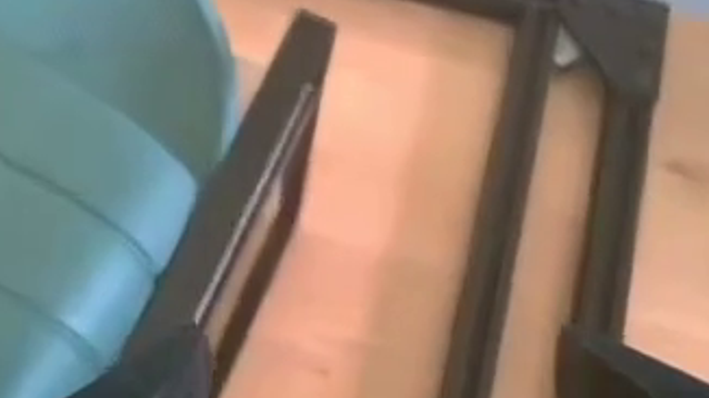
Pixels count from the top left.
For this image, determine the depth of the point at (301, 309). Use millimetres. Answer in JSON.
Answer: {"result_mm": 353}
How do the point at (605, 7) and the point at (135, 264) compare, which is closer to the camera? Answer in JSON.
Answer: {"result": "point at (135, 264)"}
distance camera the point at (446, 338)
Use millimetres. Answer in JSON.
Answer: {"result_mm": 353}
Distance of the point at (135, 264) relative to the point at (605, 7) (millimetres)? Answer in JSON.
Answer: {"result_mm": 328}
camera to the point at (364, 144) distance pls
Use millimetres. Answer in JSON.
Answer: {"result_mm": 387}
